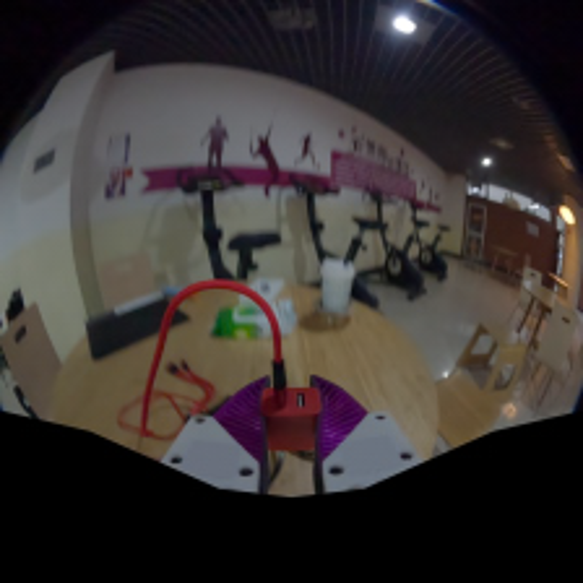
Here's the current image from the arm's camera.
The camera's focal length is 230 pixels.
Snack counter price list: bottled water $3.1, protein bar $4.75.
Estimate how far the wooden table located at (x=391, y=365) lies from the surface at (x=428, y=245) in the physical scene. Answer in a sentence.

They're about 4.25 metres apart.

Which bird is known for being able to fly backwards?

The hummingbird

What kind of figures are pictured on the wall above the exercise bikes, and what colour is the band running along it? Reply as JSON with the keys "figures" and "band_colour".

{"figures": "silhouettes of people doing sports", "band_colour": "magenta"}

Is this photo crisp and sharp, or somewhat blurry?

Somewhat blurry

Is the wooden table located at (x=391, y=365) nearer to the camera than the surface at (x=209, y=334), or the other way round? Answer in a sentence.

It looks like the wooden table located at (x=391, y=365) is nearer.

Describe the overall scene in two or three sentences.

A gripper holds a small red block with a red cable plugged into it above a round wooden table, where a white container and a green and white packet also sit. Behind the table, exercise bikes are lined up along a wall decorated with sporty silhouettes. Wooden chairs stand to the right under a dark ceiling.

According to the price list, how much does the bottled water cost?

$3.1

